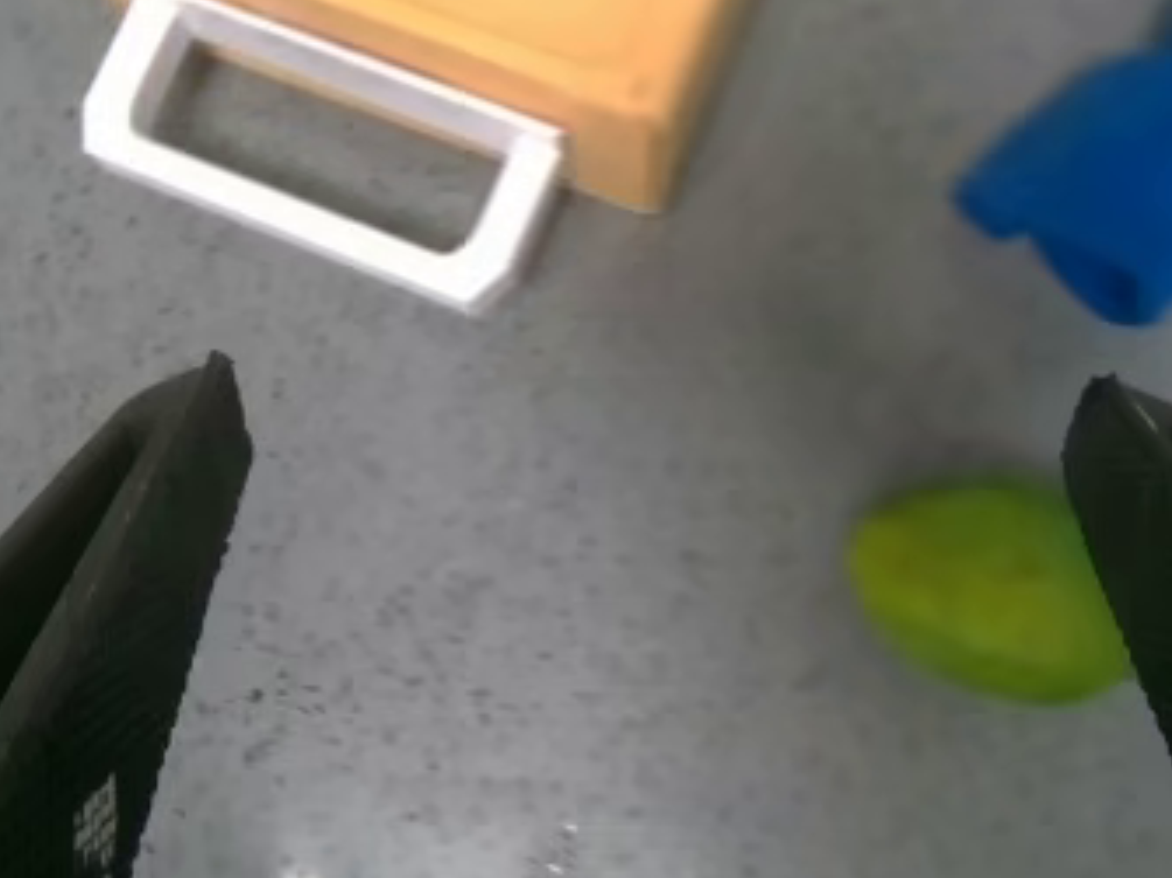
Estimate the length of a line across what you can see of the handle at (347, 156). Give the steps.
True span ≈ 14.7 cm
Opposite edges: (107, 62), (537, 230)
Span in the image = √((537 − 107)² + (230 − 62)²) = 462 px
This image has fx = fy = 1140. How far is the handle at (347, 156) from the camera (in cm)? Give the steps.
Distance = focal length × true span / span in the image = 1140 × 14.7 / 462 = 36.3 cm
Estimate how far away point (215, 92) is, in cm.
39.7
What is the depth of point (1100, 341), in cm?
36.8
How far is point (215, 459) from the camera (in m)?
0.115
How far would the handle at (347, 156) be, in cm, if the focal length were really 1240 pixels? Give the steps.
Distance = focal length × true span / span in the image = 1240 × 14.7 / 462 = 39.5 cm
